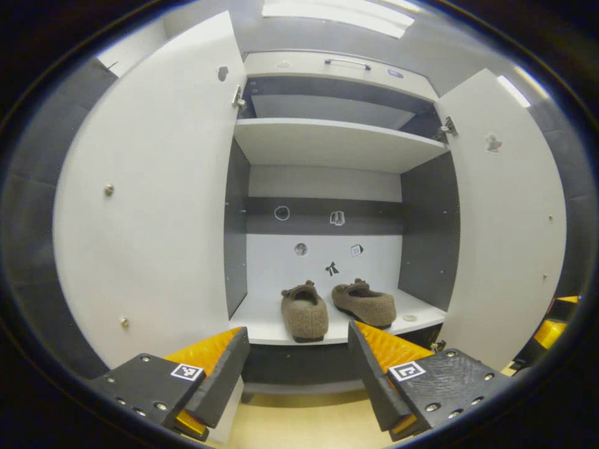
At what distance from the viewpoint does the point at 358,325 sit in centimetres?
13.8

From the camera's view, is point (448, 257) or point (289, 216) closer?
point (448, 257)

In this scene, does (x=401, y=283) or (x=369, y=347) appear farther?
(x=401, y=283)

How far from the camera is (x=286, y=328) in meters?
0.370

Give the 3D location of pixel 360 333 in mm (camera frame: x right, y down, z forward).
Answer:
(46, 91, 123)

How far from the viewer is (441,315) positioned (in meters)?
0.343

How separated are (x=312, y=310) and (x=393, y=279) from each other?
40.6cm

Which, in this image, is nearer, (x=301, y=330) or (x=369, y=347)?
(x=369, y=347)

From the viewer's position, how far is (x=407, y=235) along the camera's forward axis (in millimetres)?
580

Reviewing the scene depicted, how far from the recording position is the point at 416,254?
1.709ft

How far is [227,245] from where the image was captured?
39.7cm

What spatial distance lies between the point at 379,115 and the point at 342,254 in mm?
496

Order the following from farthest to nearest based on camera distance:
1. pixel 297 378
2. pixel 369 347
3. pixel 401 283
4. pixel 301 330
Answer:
pixel 401 283 → pixel 297 378 → pixel 301 330 → pixel 369 347

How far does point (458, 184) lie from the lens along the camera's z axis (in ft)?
1.135

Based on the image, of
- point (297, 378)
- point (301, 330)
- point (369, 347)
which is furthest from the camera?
point (297, 378)

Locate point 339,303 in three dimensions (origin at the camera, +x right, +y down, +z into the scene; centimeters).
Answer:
(9.9, 22.0, 45.0)

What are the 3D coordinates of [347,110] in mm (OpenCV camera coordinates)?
(137, -366, 465)

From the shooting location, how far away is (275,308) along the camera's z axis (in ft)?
1.582

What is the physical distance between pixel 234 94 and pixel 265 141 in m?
0.153

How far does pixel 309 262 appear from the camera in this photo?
592 mm

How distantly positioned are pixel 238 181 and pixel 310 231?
0.881ft

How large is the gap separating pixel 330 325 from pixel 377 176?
1.702ft

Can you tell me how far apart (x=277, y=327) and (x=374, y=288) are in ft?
1.182
